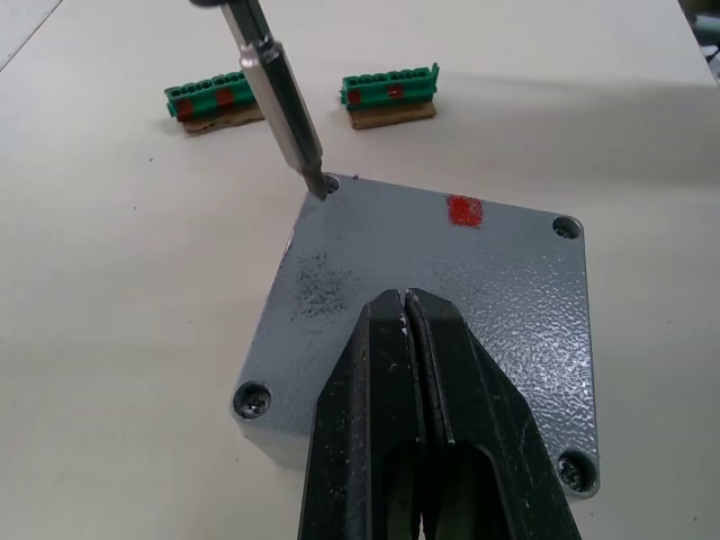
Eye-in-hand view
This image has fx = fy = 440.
Input: Tell me how far into the scene the screwdriver sits, measured from the camera. (in inches)
Output: About 3.1 inches.
Input: To grasp the green circuit strip at (408,84), what opening width is needed? (in inches)
Output: About 0.6 inches.
Input: What depth does the camera see the green circuit strip at (408,84) at? (in inches)
Output: About 8.0 inches.
Input: Give me a length estimate for the green circuit strip at (408,84). (in inches)
Output: About 1.8 inches.
